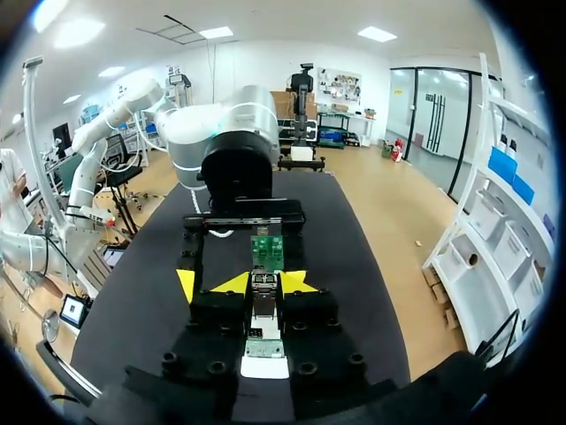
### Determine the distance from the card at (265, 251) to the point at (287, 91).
354 cm

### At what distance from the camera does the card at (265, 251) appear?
29 cm

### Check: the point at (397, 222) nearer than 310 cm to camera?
Yes

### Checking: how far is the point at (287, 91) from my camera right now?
303 cm

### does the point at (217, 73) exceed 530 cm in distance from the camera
No

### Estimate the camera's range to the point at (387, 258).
126 cm

